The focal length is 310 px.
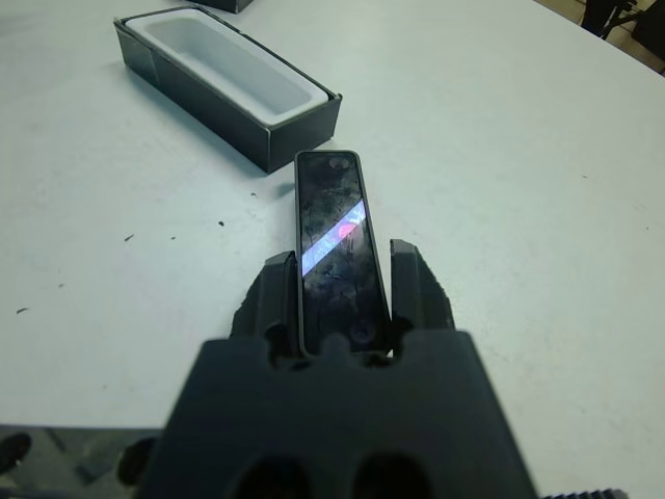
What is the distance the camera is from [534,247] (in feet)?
0.425

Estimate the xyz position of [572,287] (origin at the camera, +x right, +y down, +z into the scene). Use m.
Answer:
(0.091, 0.008, 0.122)

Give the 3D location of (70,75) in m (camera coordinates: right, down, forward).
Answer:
(-0.118, -0.082, 0.128)

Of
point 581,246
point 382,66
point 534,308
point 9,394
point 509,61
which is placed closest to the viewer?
point 9,394

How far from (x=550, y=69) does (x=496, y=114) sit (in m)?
0.097

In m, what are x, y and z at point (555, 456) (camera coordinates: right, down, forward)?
(0.062, 0.056, 0.089)

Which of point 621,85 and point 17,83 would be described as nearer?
point 17,83

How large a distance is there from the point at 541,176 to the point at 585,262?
0.051 m

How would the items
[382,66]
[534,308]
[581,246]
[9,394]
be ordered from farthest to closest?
1. [382,66]
2. [581,246]
3. [534,308]
4. [9,394]

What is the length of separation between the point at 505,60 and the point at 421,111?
10.8cm

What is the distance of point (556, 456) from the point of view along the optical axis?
0.089 metres

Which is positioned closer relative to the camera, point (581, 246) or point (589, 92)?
point (581, 246)

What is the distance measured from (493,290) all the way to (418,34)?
0.638 feet

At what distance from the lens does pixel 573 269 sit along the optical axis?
0.127 metres

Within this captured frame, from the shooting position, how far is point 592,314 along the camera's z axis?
11.8cm

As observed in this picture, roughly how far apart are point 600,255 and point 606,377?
0.057 meters

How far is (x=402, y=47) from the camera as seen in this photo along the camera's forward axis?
7.78 inches

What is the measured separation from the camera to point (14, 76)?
0.120 metres

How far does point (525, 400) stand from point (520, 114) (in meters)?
0.164

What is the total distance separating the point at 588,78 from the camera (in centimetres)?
22.8

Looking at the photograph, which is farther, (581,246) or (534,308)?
(581,246)

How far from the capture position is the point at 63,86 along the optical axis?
124mm

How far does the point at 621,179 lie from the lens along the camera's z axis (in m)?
0.167
